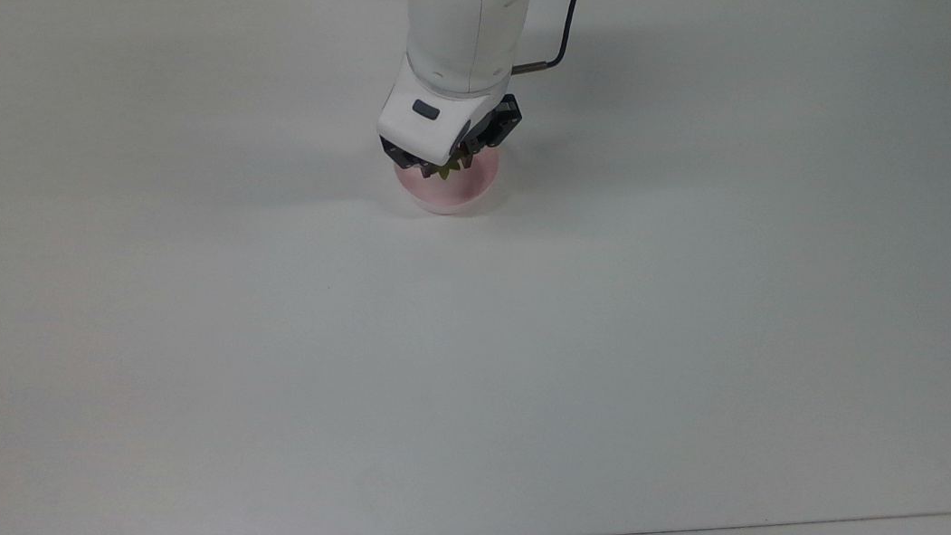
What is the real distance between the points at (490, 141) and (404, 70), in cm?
18.6
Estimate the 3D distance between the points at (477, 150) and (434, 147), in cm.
18.6
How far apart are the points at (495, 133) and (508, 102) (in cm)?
3.6
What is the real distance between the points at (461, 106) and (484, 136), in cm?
17.9
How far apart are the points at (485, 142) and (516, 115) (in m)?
0.06
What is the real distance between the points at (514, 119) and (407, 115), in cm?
16.4
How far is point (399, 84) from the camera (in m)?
0.63
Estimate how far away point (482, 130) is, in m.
0.71
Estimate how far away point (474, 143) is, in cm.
77.4
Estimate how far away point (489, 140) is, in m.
0.80
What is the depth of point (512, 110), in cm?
76.4
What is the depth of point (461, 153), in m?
0.84
